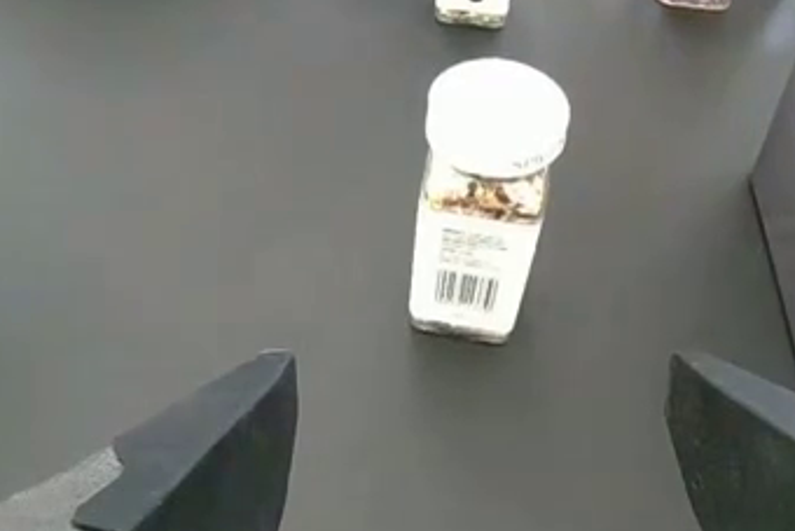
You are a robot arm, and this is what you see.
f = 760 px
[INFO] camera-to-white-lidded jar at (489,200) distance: 0.246 m
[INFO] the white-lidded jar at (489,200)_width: 0.041 m
